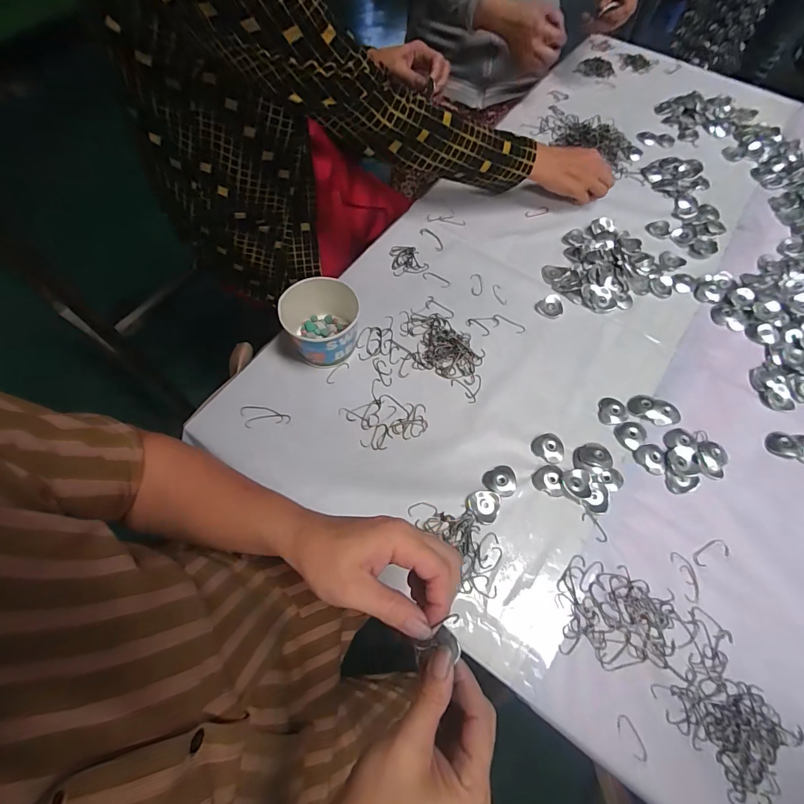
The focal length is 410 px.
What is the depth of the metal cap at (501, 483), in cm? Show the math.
Endpoints: (481, 481), (516, 481)
Physical size ≈ 4.0 cm
Apparent size = 516 - 481 = 35 px
Depth = focal length · physical size / apparent size = 410 · 4.0 / 35 = 46.9 cm
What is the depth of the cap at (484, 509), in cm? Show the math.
Endpoints: (465, 506), (499, 506)
Physical size ≈ 3.8 cm
Apparent size = 499 - 465 = 34 px
Depth = focal length · physical size / apparent size = 410 · 3.8 / 34 = 45.8 cm
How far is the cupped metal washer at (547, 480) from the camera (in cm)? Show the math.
Endpoints: (548, 464), (548, 495)
Physical size ≈ 3.5 cm
Apparent size = 495 - 464 = 31 px
Depth = focal length · physical size / apparent size = 410 · 3.5 / 31 = 46.3 cm
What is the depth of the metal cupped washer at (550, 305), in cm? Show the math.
Endpoints: (534, 306), (563, 306)
Physical size ≈ 4.1 cm
Apparent size = 563 - 534 = 29 px
Depth = focal length · physical size / apparent size = 410 · 4.1 / 29 = 58.0 cm
